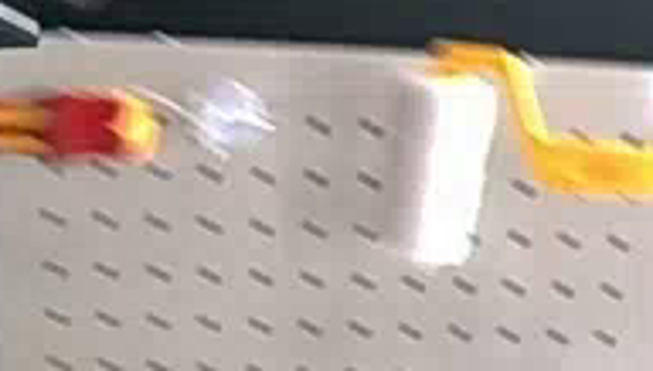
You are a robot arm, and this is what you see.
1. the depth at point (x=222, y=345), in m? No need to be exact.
0.43 m
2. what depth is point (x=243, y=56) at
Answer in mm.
415 mm
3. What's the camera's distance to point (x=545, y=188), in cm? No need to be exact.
42 cm
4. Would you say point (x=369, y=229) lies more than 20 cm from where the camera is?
yes
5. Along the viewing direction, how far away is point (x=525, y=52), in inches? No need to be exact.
18 in
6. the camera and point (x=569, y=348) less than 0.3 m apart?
no
